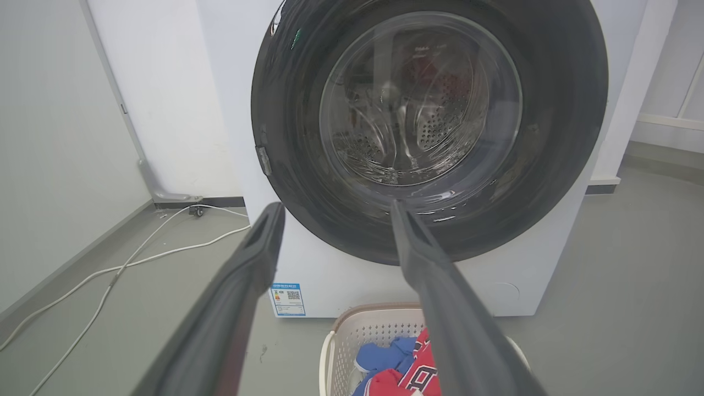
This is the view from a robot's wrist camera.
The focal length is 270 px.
Operator: Estimate how far the spot at pixel (254,125) lies from the door at (429,127) in the physical scene. Measure in inches. Round it. Answer in JSON.
Robot: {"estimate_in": 11}
Operator: From the camera, how far is the door at (429,127), in inches? Round it. Answer in JSON.
Robot: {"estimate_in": 18}
Operator: Give the depth of the wall at (54,137) relative to the camera. Measure in inches. Round it. Answer in JSON.
Robot: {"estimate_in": 31}
Operator: How far does the spot at pixel (336,179) lie from the point of view of this shot, in inches? Round it. Answer in JSON.
Robot: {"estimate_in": 19}
Operator: Judge whether the spot at pixel (485,271) lies more than 30 inches away from the camera. Answer in JSON.
Robot: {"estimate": false}
